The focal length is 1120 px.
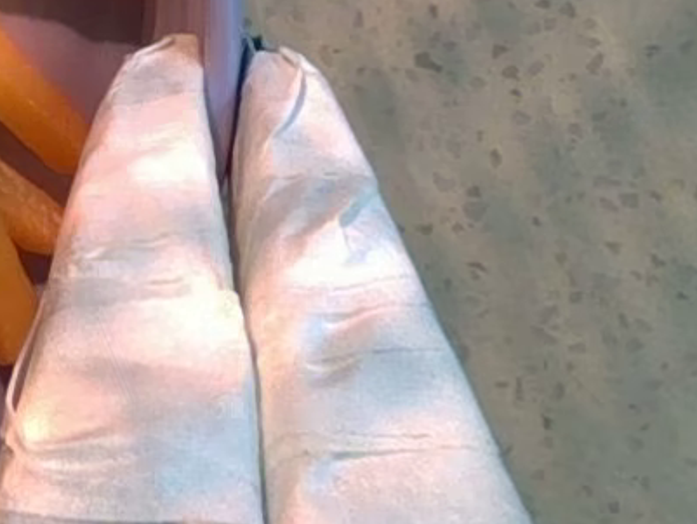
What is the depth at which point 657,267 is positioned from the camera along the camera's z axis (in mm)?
216

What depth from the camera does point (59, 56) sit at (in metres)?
0.17

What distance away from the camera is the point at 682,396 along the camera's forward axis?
22.7cm

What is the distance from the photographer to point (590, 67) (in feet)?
0.67

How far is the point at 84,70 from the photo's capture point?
165 mm
